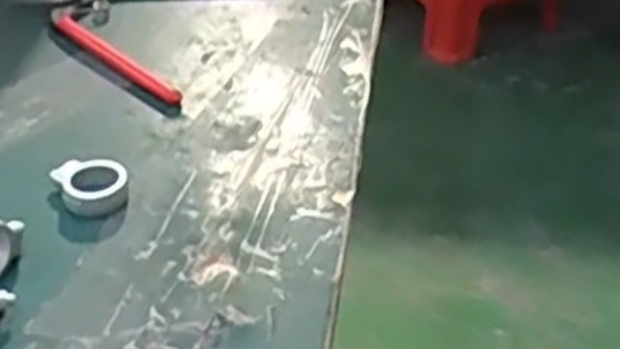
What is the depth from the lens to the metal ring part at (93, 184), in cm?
39.1
